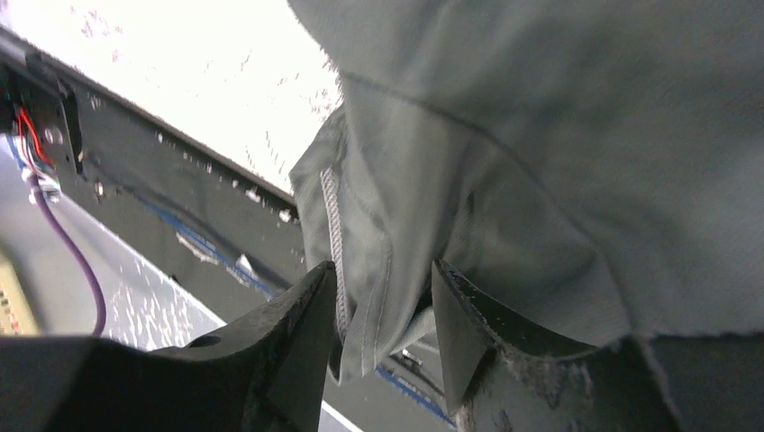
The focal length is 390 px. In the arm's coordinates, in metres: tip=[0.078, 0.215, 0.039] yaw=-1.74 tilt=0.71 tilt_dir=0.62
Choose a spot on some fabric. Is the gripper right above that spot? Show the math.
Fabric: at (537, 150)
Where the gripper would land: (402, 253)
Gap right in the picture ≈ 0.043 m
Gap up in the picture ≈ 0.044 m
Picture right, in the arm's axes = (cos(yaw), sin(yaw)) = (cos(-1.74), sin(-1.74)) = (-0.168, -0.986)
Picture up, in the arm's axes = (-sin(yaw), cos(yaw)) = (0.986, -0.168)
Move = gap right × picture right + gap up × picture up = 0.043 × (-0.168, -0.986) + 0.044 × (0.986, -0.168) = (0.036, -0.050) m
New position = tip + move = (0.078, 0.215) + (0.036, -0.050) = (0.114, 0.165) m
Distance to move = √(0.036² + (-0.050)²) = 0.062 m
Lined up (within 0.02 m)? 0.062 ≥ 0.02, so no
